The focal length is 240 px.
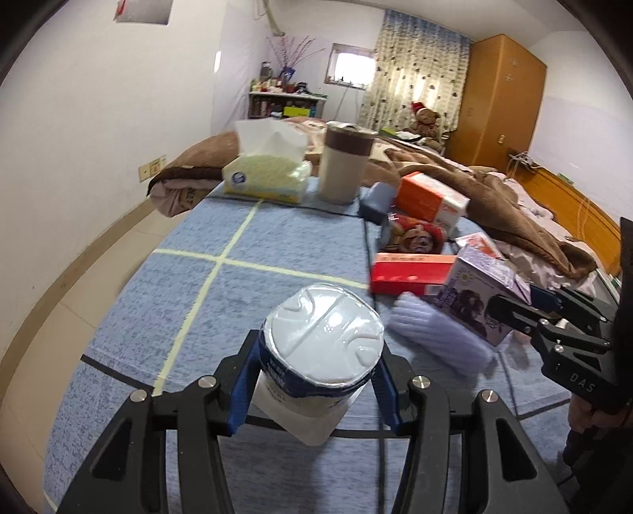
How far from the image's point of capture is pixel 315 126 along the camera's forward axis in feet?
4.27

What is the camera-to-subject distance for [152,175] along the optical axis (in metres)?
1.10

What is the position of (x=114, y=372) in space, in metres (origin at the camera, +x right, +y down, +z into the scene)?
(-0.155, 0.078, 0.131)

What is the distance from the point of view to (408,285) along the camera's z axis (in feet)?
0.76

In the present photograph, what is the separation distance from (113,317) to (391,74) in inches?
111.05

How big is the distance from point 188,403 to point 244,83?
247.8cm

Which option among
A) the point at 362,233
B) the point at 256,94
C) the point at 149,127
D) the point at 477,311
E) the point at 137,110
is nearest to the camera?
the point at 477,311

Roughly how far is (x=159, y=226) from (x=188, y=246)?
1.10 metres

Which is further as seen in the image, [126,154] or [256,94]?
[256,94]

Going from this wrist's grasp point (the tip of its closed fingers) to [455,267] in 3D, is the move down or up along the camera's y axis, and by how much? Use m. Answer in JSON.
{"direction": "up", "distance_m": 0.039}

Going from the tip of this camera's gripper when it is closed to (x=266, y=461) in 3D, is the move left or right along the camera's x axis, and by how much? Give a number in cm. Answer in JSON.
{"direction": "left", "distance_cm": 2.9}

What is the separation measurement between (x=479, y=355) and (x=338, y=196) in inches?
12.54

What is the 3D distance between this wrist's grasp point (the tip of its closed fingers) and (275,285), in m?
0.11

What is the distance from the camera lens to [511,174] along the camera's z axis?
1398 mm

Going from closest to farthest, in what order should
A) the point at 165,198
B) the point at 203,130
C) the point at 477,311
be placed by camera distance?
the point at 477,311 → the point at 165,198 → the point at 203,130

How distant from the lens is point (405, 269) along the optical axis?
24.8cm

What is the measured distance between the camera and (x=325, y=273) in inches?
10.23

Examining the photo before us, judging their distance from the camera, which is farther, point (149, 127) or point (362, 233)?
point (149, 127)

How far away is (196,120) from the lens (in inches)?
50.99

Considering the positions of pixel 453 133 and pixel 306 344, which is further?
pixel 453 133

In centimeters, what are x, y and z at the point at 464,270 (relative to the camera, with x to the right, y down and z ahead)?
(10.9, -0.2, 15.1)

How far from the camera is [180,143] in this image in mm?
1235

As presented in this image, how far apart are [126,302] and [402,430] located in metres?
0.24

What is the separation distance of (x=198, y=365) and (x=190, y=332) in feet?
0.10

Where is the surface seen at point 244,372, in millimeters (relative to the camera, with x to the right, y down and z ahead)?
(-25, 36, 82)

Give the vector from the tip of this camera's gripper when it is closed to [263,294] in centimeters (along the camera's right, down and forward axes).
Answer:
(-4.5, -1.5, 9.3)

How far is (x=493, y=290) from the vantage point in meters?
0.14
